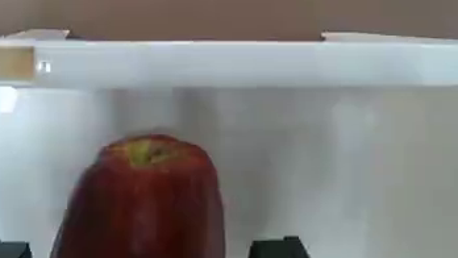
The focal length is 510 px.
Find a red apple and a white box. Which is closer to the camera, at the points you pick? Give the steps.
Red apple: at (138, 252), depth ≈ 17.4 cm
White box: at (212, 66), depth ≈ 12.5 cm
Comparison: 12.5 < 17.4
Closer to the camera: white box
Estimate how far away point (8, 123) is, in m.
0.227
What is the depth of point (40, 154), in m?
0.231
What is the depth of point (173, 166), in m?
0.188
